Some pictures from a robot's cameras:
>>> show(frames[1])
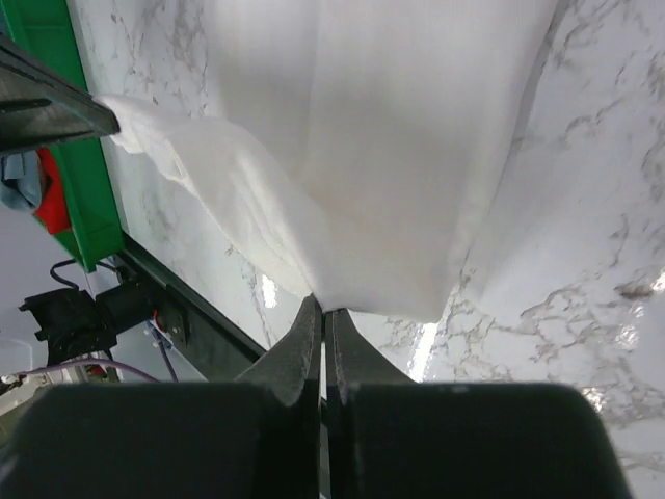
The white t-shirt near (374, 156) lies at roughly 238 mm from the camera.
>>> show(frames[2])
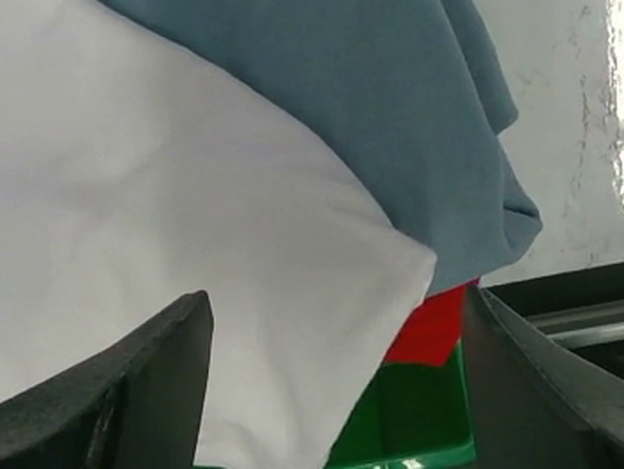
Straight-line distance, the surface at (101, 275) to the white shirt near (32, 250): 24 mm.
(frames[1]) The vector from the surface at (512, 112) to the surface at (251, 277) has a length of 273 mm.
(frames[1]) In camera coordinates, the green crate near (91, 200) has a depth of 530 mm.
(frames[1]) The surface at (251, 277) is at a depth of 386 mm.
